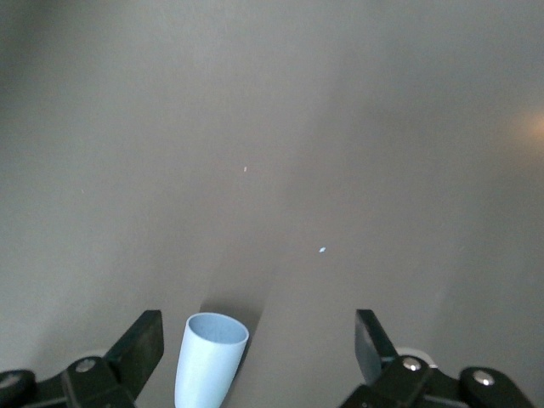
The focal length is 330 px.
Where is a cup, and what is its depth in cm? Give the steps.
Position in the image: (195, 388)
Opposite edges: (179, 356), (237, 369)
Apparent span = √((237 − 179)² + (369 − 356)²) = 59 px
True span ≈ 6.7 cm
Distance = focal length × true span ÷ apparent span = 330 × 6.7 ÷ 59 = 37.5 cm
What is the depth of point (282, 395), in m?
0.447
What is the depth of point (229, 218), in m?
0.441
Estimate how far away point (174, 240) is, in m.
0.429
